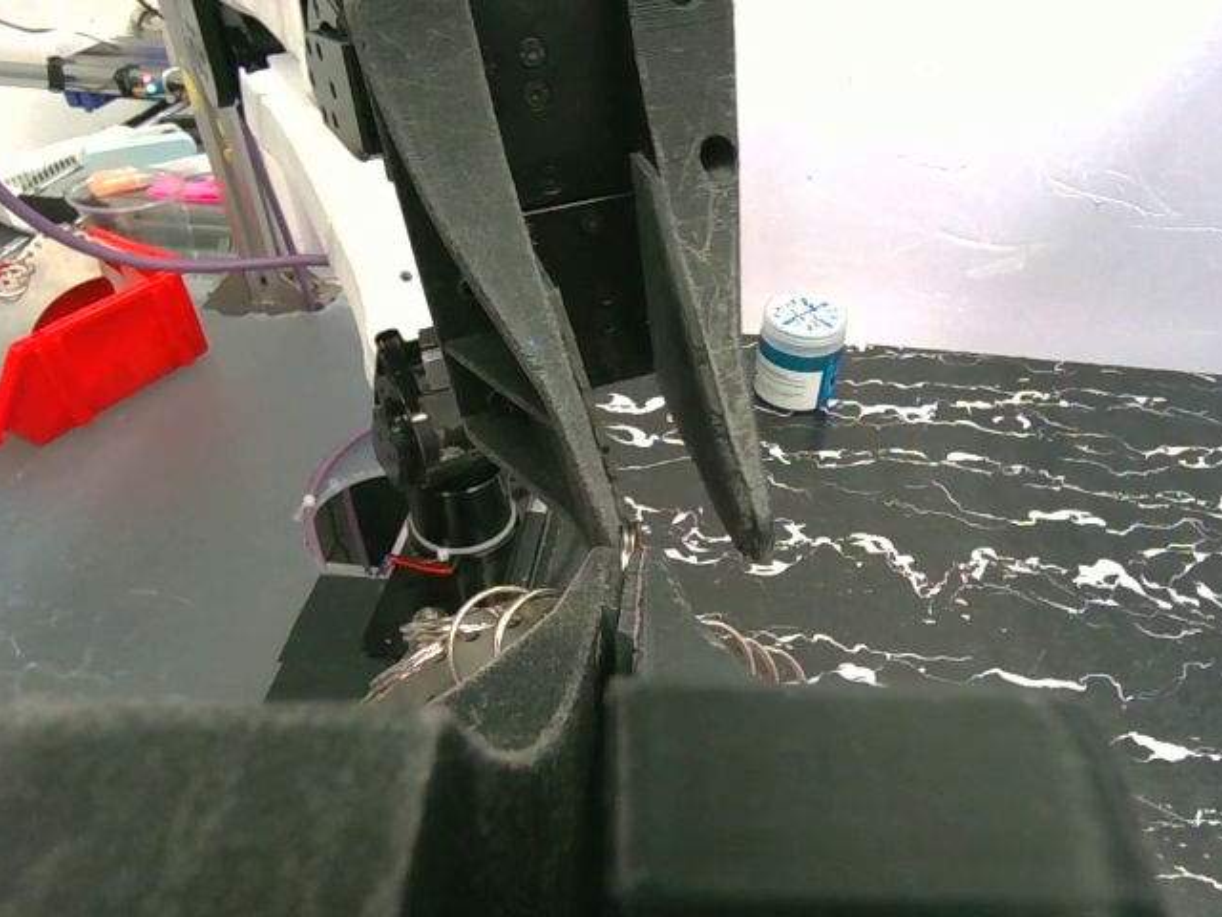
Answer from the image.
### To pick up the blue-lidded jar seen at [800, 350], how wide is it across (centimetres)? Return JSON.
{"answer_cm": 6.2}

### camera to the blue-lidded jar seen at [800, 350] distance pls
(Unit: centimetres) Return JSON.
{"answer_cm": 60.8}

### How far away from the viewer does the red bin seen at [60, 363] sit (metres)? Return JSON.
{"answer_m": 0.563}

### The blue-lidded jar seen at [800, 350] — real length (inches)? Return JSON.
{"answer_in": 3.6}

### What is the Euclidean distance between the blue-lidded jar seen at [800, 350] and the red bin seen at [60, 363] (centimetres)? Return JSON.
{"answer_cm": 51.7}

